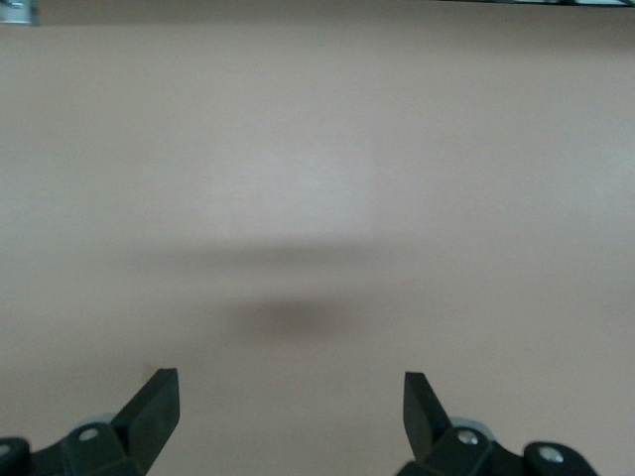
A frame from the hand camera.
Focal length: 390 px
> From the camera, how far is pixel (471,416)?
Roughly 19.7 in from the viewpoint.
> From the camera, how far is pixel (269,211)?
Roughly 18.5 in from the viewpoint.
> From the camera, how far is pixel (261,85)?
Roughly 18.1 in from the viewpoint.
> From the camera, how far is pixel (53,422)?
Roughly 18.4 in from the viewpoint.
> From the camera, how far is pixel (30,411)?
Roughly 18.3 in from the viewpoint.
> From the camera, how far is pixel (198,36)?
Roughly 17.7 in from the viewpoint.
